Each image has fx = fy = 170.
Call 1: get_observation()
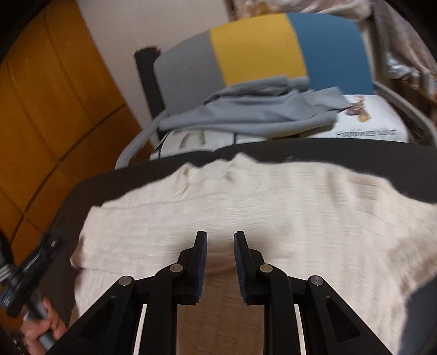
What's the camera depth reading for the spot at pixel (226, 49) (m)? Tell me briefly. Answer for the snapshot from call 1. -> It's roughly 0.559 m from the lens.
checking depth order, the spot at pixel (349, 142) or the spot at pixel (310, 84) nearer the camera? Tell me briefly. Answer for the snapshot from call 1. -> The nearer one is the spot at pixel (349, 142).
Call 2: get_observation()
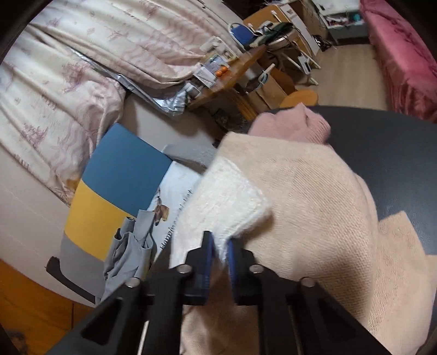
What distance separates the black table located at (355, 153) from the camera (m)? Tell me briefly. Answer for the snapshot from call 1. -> Somewhere near 0.196 m.
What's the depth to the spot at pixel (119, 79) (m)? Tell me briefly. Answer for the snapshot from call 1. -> That's 0.973 m.
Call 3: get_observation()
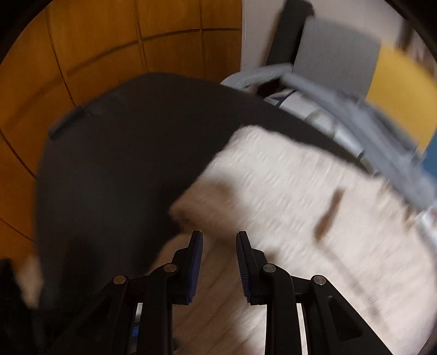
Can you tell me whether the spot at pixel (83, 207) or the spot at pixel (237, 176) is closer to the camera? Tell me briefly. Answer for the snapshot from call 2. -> That's the spot at pixel (237, 176).
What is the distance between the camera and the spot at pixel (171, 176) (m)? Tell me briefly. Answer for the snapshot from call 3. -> Its depth is about 0.199 m.
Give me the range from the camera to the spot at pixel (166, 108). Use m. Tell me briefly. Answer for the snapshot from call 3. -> Maybe 0.305 m.
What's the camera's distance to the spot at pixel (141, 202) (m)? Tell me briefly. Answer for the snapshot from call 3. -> Around 0.178 m.
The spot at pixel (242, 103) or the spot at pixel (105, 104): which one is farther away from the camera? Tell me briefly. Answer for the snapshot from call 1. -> The spot at pixel (105, 104), by depth.
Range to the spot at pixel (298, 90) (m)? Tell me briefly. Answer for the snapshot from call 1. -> 0.529 m or so.
